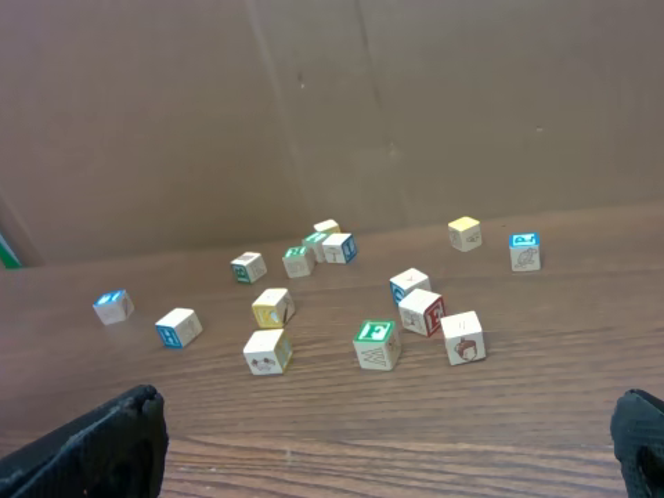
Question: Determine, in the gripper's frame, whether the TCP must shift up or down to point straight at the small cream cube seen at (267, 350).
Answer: down

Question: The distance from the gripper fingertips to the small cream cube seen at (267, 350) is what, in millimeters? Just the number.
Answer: 331

